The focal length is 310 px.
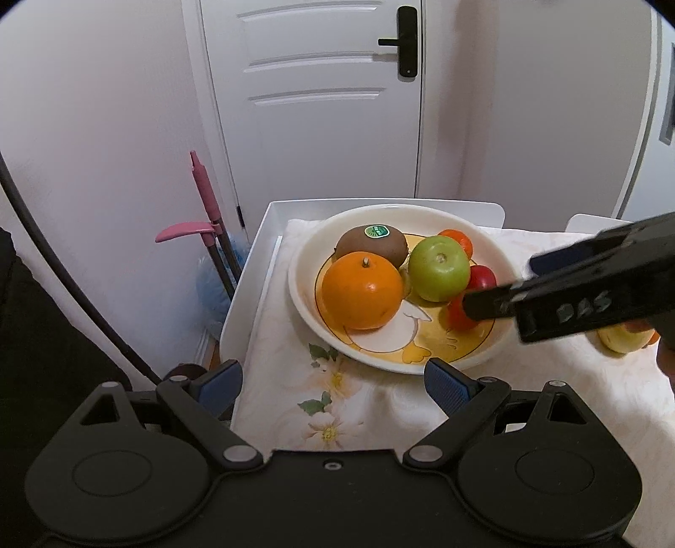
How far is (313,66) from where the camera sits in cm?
86.9

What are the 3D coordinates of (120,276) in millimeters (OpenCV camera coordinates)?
(-511, -36, 630)

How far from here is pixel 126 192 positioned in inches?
24.97

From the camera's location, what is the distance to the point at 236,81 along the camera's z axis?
35.31 inches

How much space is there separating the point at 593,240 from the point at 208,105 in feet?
3.955

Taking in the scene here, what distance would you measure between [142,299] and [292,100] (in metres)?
0.821

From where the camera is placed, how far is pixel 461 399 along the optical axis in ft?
0.330

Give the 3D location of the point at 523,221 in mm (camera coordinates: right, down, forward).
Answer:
(505, -186, 711)

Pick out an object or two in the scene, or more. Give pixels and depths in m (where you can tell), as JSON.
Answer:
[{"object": "plate", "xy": [304, 295], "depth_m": 0.241}, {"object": "yellow-green apple", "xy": [620, 339]}]

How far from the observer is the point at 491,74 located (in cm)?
71.4

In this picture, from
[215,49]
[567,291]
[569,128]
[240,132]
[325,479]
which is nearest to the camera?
[325,479]

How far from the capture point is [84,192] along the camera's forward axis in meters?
0.482

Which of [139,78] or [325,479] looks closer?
[325,479]

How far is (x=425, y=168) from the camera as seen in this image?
113.4 centimetres

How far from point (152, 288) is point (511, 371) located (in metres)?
0.859

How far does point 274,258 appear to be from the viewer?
0.299 metres

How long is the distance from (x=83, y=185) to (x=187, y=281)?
541 mm

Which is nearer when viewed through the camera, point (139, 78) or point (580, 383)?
point (580, 383)
